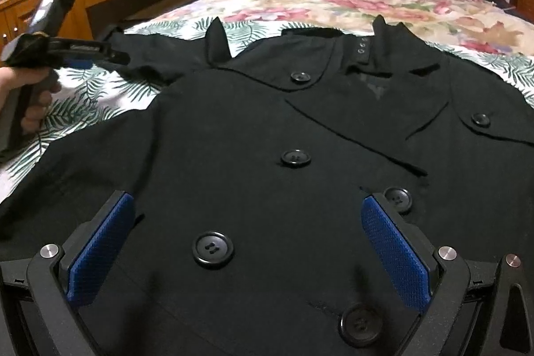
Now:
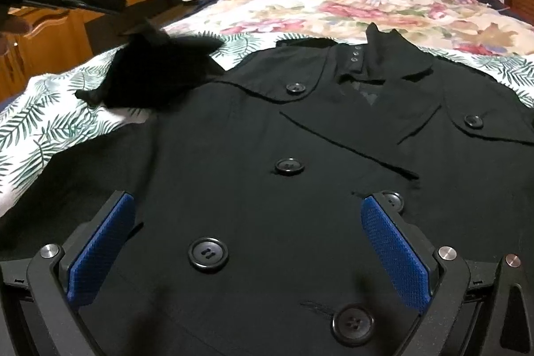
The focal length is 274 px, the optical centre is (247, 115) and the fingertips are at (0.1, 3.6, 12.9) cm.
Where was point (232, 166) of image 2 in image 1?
[236, 156]
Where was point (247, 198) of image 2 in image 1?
[252, 190]
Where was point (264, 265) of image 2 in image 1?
[270, 261]
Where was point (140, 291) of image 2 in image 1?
[140, 288]
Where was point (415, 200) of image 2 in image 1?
[423, 198]
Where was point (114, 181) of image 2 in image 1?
[114, 170]
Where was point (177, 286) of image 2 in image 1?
[179, 282]
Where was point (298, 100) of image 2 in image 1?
[304, 89]
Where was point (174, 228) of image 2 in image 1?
[176, 220]
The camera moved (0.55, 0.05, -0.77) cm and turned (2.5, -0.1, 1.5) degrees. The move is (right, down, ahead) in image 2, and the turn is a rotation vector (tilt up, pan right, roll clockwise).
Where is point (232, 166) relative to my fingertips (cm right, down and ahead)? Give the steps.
Same point in image 1: (236, 156)
Lens distortion: small
Without the rotation = (236, 156) rotated by (-2.5, 0.1, -1.5) degrees = (238, 169)
Parallax in x = 238 - 232 = 6 px, too small to triangulate
Depth by eye ≈ 22.4 cm
Right of the camera ≈ -1.3 cm
Down from the camera ≈ 4.3 cm
Offset = (right, down, depth) - fingertips = (-1.3, 4.3, 22.4) - (0.1, 3.6, 12.9) = (-1.4, 0.7, 9.5) cm
Between the fingers? no
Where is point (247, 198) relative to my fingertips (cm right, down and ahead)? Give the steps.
Same point in image 1: (252, 190)
Lens distortion: small
Without the rotation = (252, 190) rotated by (-2.5, 0.1, -1.5) degrees = (255, 203)
Parallax in x = 255 - 247 = 8 px, too small to triangulate
Depth by eye ≈ 19.3 cm
Right of the camera ≈ 0.0 cm
Down from the camera ≈ 6.0 cm
Offset = (right, down, depth) - fingertips = (0.0, 6.0, 19.3) - (0.1, 3.6, 12.9) = (-0.1, 2.4, 6.4) cm
Between the fingers? no
